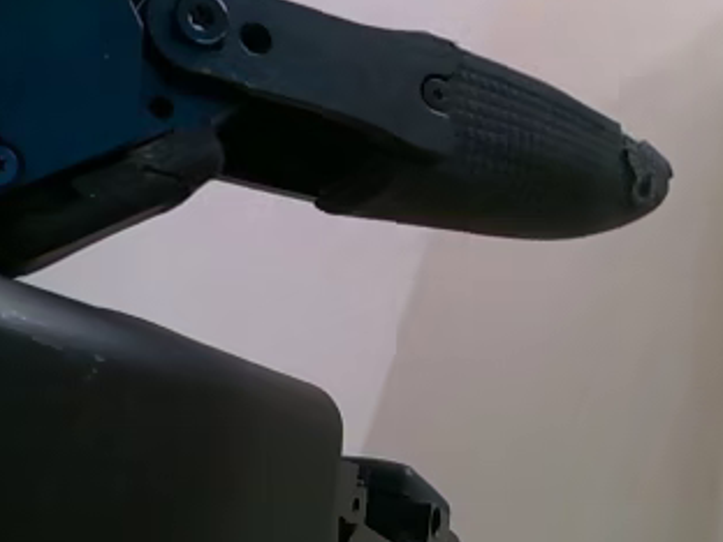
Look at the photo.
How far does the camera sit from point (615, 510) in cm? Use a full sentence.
The depth of point (615, 510) is 83.0 cm.

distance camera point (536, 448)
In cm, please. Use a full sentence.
Looking through the camera, point (536, 448) is about 82.8 cm away.

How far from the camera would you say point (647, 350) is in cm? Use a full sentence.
Looking through the camera, point (647, 350) is about 86.9 cm away.

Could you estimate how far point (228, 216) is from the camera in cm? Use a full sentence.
Relative to the camera, point (228, 216) sits at a depth of 45.2 cm.

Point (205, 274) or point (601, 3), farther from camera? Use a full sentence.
Comparing how far point (205, 274) and point (601, 3) are from the camera, the farther is point (601, 3).

